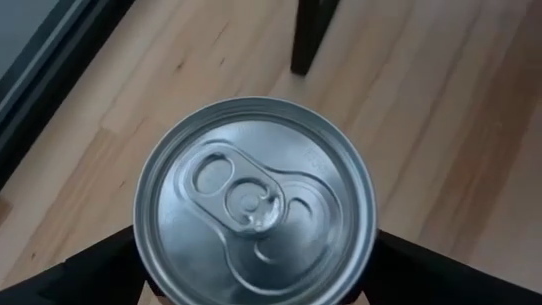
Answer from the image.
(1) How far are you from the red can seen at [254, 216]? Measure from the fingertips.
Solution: 32 mm
